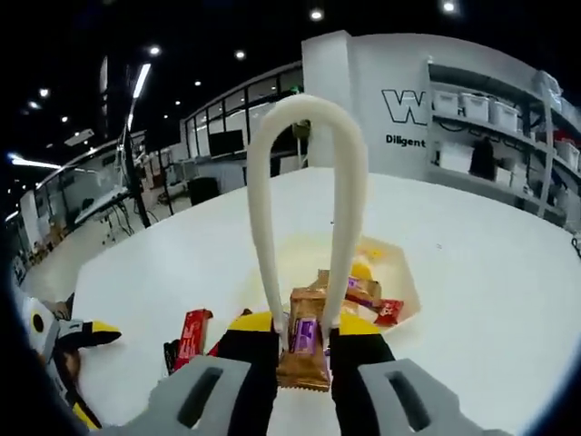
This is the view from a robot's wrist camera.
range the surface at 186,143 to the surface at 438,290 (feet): 20
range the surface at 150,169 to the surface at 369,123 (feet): 15
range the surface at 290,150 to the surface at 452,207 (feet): 7
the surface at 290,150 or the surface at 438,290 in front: surface at 438,290
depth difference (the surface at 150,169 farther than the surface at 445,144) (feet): 6
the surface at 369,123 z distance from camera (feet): 7
